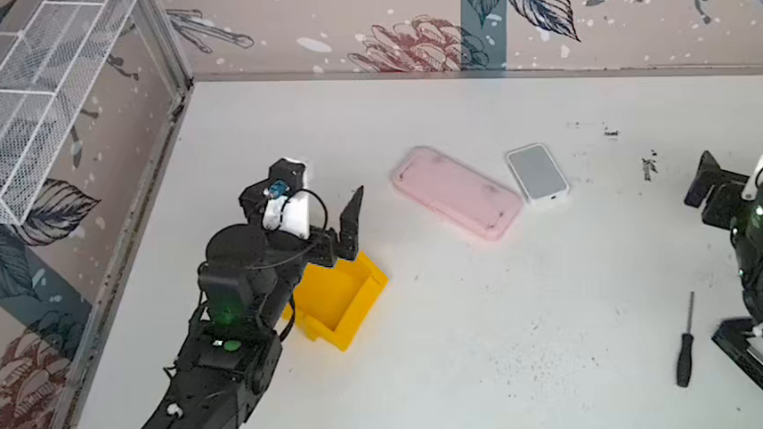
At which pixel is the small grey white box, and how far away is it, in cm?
(538, 176), 106.2 cm
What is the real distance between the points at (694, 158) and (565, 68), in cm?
30.0
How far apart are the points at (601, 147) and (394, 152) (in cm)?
35.7
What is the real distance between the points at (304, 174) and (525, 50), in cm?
65.6
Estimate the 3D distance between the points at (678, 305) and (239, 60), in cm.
89.7
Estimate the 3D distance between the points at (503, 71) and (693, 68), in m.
0.37
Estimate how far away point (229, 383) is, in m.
0.58
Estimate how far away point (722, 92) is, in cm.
121.7
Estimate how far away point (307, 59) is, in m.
1.25
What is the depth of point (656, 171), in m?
1.09
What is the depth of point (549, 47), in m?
1.24
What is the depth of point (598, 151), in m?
1.12
